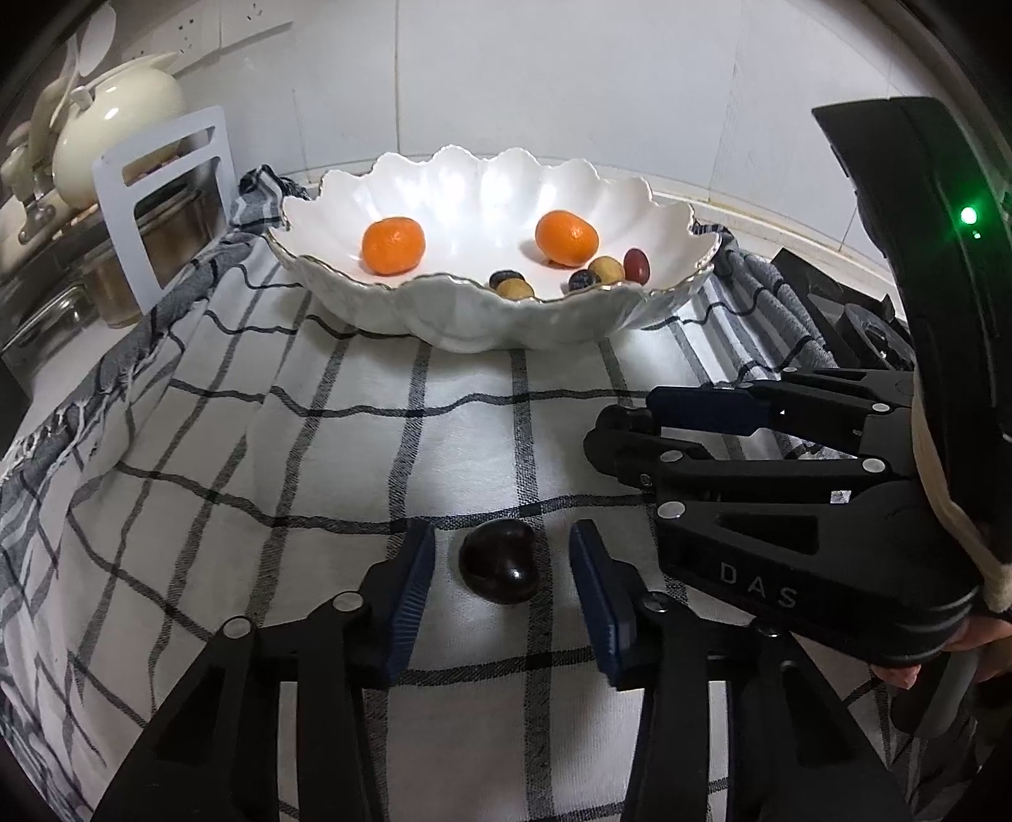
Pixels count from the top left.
toward the white scalloped bowl seen at (475, 209), the camera-relative depth direction for the dark fruit seen at (497, 552): farther
Looking at the image, the dark fruit seen at (497, 552) is positioned relative to the white scalloped bowl seen at (475, 209) in this vertical direction: down.
